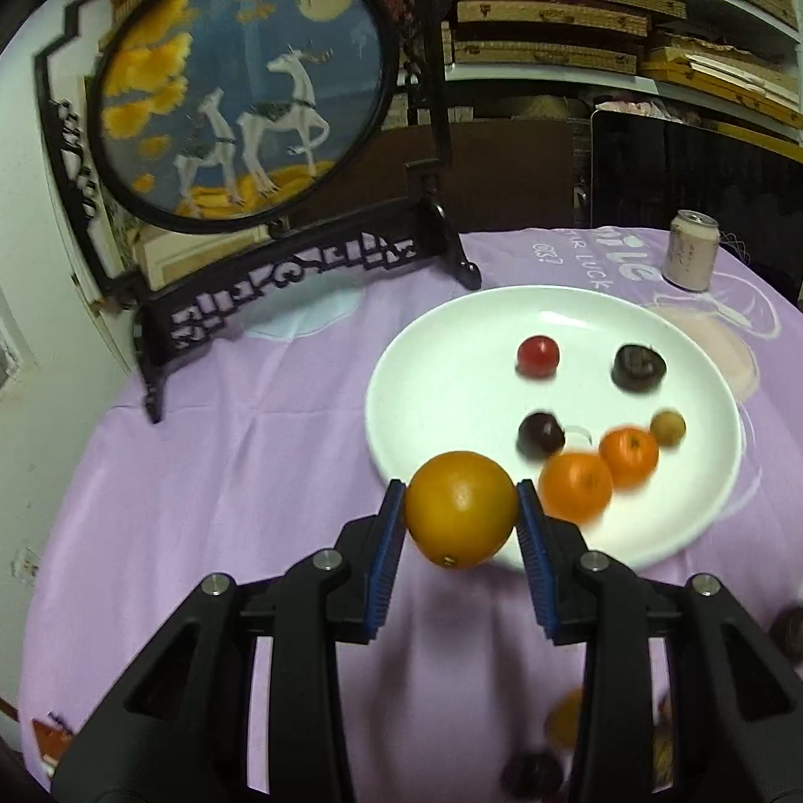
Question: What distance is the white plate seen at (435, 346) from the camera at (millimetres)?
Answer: It's about 298 mm away.

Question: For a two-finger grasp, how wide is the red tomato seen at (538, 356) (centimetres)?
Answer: roughly 3.2 cm

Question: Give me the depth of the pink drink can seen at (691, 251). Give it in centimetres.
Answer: I'd say 36.0 cm.

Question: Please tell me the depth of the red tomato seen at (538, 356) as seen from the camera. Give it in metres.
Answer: Approximately 0.271 m.

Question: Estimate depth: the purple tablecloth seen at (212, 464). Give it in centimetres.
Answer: Estimated at 24.9 cm.

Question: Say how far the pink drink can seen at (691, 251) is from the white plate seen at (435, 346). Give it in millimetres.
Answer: 322 mm

